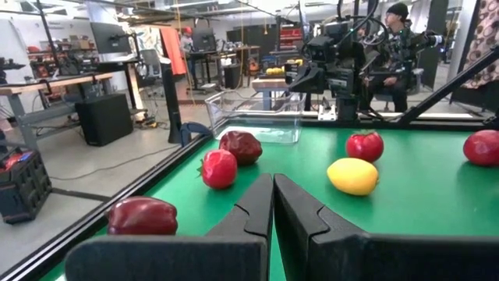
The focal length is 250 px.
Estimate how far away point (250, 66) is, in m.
5.107
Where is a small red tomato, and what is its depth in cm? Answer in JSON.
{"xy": [364, 143], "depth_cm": 46.9}
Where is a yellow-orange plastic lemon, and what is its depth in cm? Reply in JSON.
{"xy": [352, 172], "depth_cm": 38.2}
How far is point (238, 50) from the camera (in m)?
5.110
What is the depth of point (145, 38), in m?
4.245
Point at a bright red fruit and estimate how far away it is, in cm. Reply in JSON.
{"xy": [141, 215], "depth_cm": 29.6}
